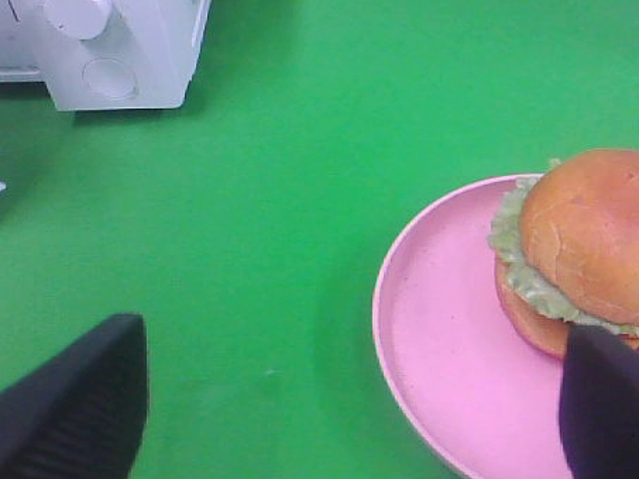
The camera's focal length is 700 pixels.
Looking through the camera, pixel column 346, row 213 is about 453 millimeters away.
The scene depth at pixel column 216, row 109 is 527 millimeters.
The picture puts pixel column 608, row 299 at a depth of 320 millimeters.
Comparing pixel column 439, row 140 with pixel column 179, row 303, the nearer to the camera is pixel column 179, row 303.
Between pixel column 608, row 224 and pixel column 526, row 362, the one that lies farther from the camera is pixel column 526, row 362.
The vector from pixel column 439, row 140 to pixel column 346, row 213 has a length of 94 millimeters.
